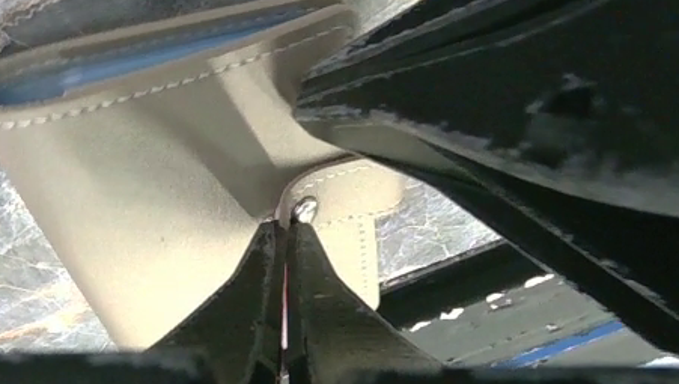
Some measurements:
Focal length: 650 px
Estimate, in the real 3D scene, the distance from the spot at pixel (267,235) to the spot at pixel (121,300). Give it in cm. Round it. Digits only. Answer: 5
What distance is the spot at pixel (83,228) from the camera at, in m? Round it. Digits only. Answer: 0.14
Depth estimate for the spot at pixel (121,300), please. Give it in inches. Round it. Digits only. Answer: 6
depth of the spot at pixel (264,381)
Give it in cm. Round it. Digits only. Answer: 7
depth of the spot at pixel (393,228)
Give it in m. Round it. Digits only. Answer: 0.20
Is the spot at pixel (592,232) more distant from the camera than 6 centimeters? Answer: yes
